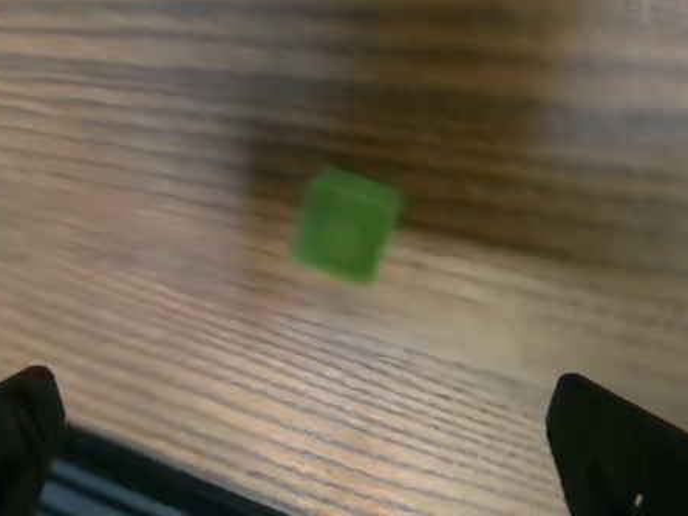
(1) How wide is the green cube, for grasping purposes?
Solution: roughly 2.6 centimetres
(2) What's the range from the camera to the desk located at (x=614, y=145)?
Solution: roughly 14.5 centimetres
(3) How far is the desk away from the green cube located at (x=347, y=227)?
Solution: roughly 8.1 centimetres
